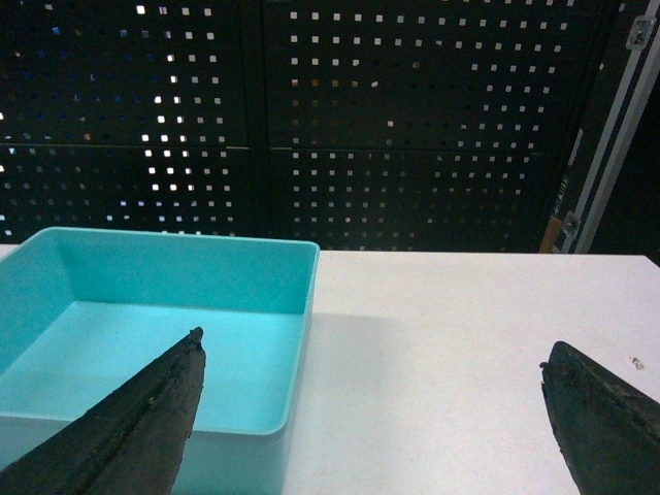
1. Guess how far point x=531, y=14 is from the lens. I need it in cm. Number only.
71.6
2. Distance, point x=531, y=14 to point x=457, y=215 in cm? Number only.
38.7
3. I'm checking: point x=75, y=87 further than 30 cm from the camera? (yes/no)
Yes.
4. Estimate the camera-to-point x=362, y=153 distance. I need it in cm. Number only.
82.9
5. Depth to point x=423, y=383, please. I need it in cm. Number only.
41.3
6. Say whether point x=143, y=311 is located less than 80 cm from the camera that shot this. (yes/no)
Yes.
